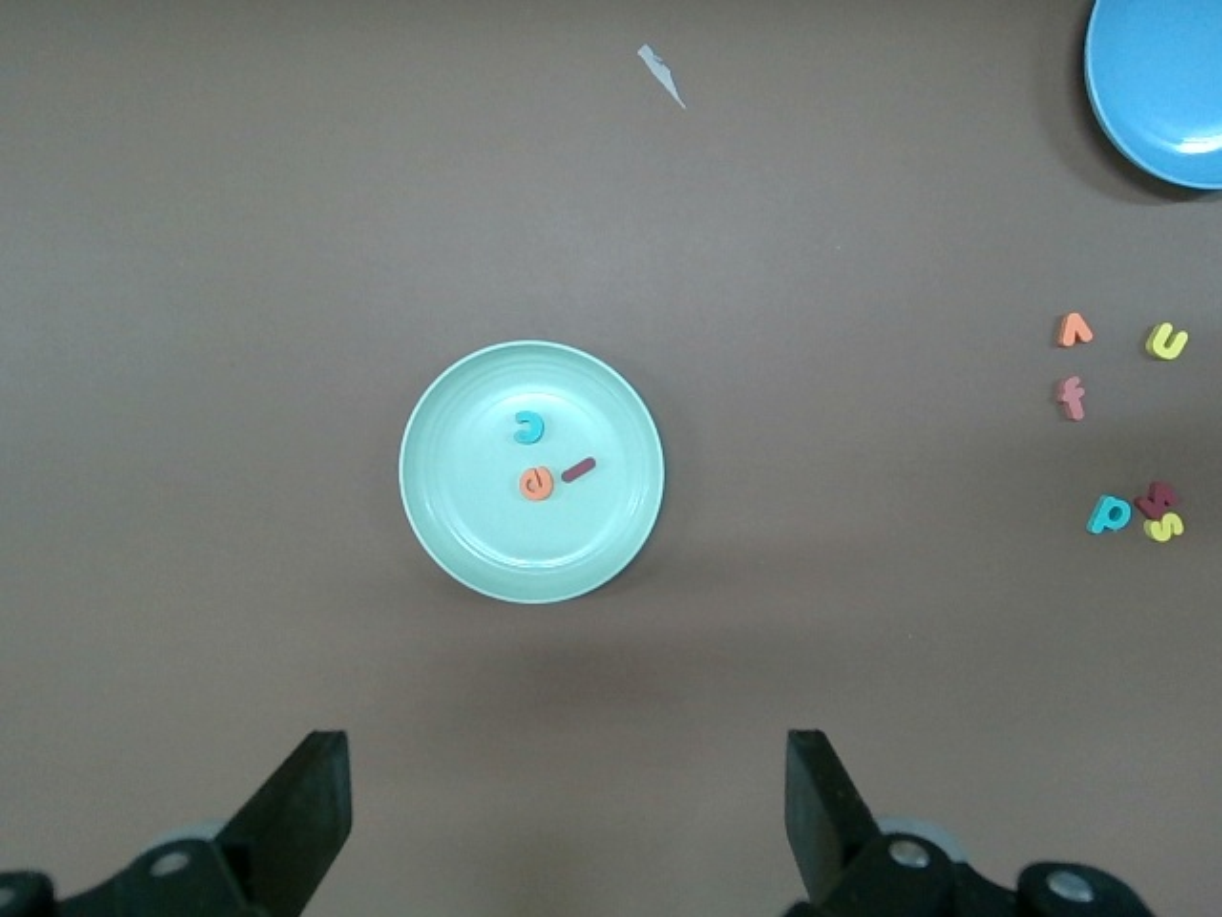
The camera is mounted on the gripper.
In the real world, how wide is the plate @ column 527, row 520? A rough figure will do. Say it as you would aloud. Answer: twenty centimetres
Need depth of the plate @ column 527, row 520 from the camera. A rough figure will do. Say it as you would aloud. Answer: fifty-seven centimetres
